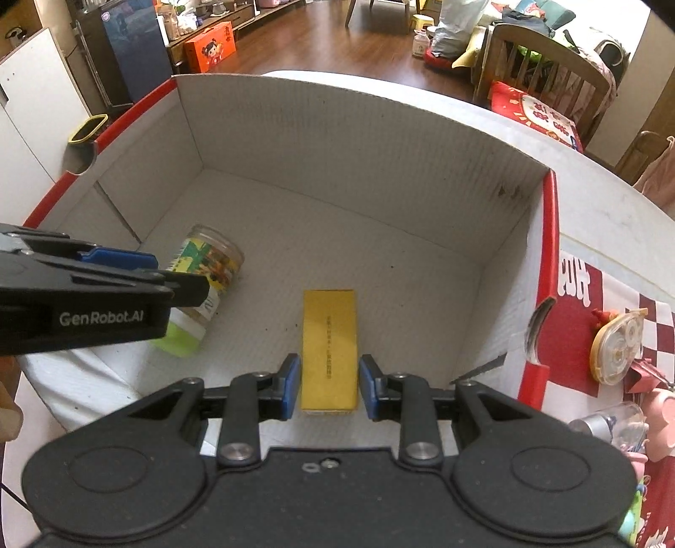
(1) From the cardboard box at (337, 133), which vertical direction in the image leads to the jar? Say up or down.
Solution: down
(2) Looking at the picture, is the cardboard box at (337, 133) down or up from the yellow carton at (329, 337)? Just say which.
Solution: up
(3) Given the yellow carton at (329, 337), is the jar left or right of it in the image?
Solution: left
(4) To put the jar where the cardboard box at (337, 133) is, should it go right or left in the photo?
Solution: right
